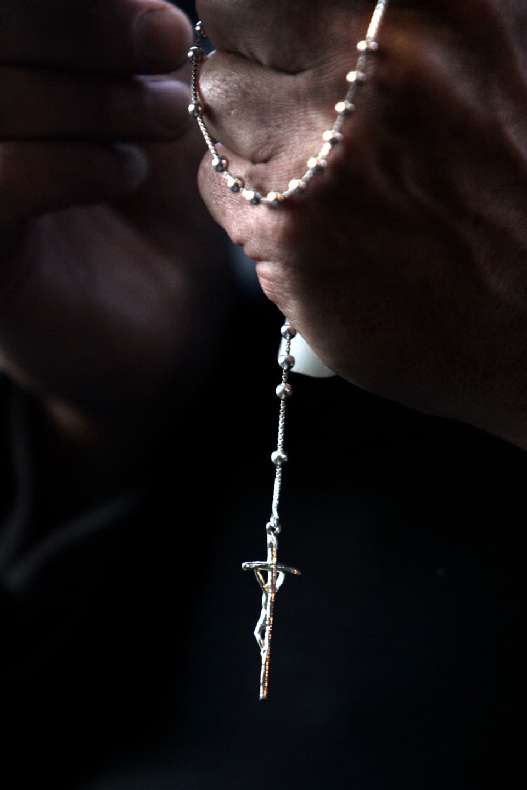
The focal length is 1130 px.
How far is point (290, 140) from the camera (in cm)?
23.8
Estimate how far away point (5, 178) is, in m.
0.307
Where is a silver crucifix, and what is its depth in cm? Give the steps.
Location: (269, 598)
Endpoints: (262, 698), (273, 519)
Size in pixels = sqrt((273 - 262)^2 + (698 - 519)^2) = 179 px
Real size ≈ 4.3 cm
Depth = focal length * real size / size in pixels = 1130 * 4.3 / 179 = 27.1 cm
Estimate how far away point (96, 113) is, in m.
0.309
